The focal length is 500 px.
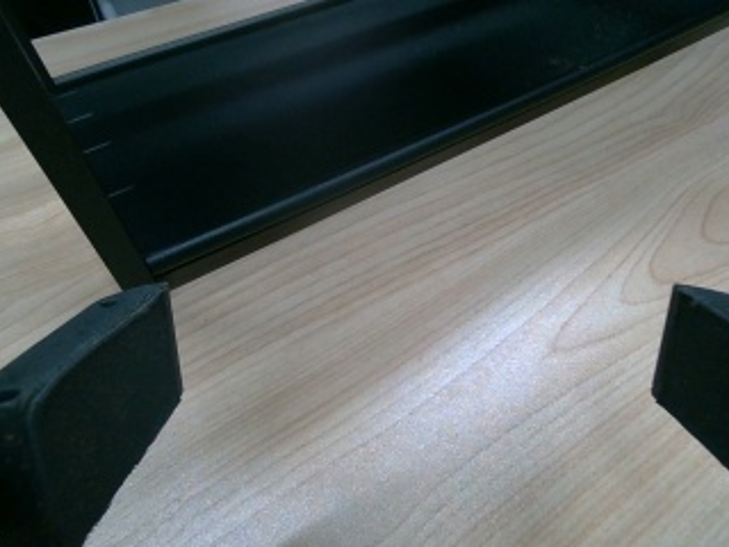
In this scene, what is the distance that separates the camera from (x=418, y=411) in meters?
0.166

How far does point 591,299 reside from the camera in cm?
19.4

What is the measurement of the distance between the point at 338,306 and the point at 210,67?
25.6 cm

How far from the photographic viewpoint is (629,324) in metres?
0.183

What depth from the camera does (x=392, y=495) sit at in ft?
0.483

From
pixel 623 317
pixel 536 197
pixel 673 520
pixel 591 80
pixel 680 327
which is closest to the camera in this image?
pixel 680 327

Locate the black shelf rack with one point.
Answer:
[338,126]

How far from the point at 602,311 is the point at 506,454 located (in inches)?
2.86

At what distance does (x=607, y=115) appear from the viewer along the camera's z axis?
0.290m

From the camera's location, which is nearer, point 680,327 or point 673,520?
point 680,327

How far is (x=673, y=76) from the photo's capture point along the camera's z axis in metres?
0.318

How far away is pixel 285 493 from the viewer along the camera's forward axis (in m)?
0.150

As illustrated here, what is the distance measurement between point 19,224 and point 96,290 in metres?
0.085

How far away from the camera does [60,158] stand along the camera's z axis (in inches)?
6.30

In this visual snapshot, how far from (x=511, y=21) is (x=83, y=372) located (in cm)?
40.2

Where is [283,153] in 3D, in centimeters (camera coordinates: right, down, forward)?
(-4.4, -6.5, 27.0)

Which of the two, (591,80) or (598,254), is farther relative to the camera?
(591,80)

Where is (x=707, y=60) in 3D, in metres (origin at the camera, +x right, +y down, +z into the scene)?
(0.229, -0.142, 0.328)
